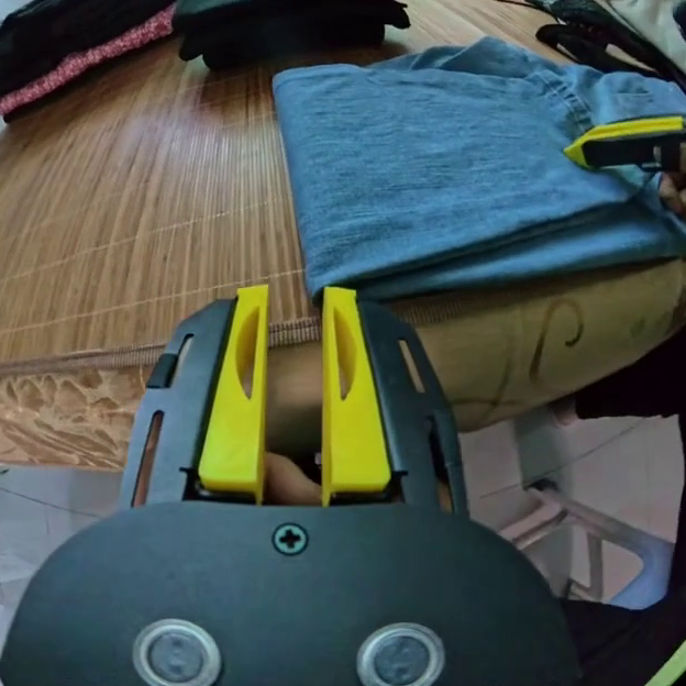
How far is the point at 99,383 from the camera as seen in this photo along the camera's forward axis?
0.799ft

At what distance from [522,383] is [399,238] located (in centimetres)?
19.1

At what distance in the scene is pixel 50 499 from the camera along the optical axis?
2.810 ft

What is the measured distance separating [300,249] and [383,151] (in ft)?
0.415

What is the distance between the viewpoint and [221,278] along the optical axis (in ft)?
0.827

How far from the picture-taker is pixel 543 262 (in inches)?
9.19

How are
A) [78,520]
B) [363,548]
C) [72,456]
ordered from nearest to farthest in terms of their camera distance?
[363,548] → [72,456] → [78,520]

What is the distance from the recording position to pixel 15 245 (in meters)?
0.283

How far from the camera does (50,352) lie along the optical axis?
23.3 centimetres

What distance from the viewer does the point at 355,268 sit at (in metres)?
0.214

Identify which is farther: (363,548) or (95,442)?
(95,442)

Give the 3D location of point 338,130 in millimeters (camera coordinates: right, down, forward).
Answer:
(2, -205, 259)

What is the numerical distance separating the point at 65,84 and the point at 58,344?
0.932 m

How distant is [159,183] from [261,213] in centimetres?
15.9

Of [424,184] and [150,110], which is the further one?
[150,110]

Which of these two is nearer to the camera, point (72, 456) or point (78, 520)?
point (72, 456)

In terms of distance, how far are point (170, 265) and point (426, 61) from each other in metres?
0.441

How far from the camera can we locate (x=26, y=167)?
1.180 ft

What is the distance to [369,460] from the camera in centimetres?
7.3

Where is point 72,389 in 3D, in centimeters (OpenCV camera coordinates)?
(-27.7, 6.0, 24.3)

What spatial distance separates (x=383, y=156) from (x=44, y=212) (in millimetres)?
498

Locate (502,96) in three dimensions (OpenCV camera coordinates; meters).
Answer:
(0.230, -0.310, 0.303)

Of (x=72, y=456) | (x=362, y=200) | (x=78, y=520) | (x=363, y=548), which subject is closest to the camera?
(x=363, y=548)
